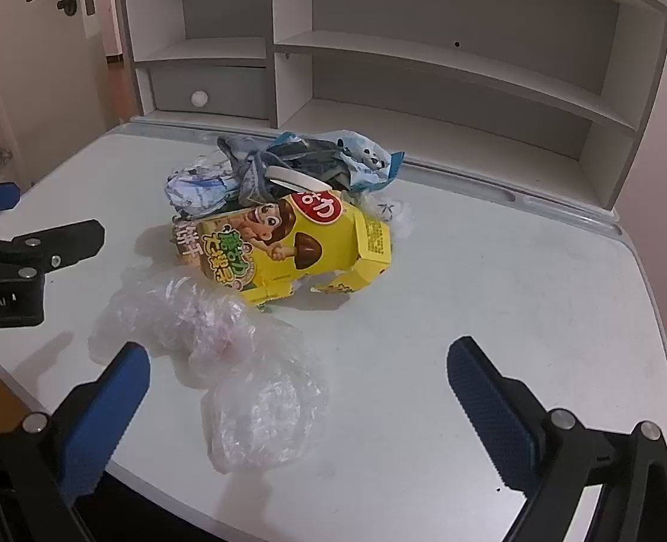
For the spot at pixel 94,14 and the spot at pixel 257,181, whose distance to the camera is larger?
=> spot at pixel 94,14
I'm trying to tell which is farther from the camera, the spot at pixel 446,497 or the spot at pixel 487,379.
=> spot at pixel 446,497
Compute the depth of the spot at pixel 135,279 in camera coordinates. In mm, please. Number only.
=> 285
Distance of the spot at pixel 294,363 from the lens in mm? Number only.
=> 236
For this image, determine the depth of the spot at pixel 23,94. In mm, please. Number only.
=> 621
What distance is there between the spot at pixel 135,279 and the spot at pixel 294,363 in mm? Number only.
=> 162
